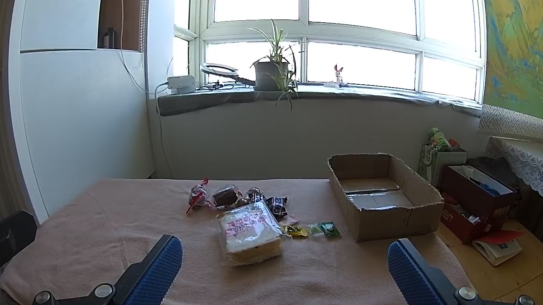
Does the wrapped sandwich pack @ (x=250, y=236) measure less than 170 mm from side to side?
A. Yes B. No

A

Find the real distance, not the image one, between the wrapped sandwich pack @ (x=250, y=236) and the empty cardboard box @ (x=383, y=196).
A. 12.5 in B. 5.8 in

A

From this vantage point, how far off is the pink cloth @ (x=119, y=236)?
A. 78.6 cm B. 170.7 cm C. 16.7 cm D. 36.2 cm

D

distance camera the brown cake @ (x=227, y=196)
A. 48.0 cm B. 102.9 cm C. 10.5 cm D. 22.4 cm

A

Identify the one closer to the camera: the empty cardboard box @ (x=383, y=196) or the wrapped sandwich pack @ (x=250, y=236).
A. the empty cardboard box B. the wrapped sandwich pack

B

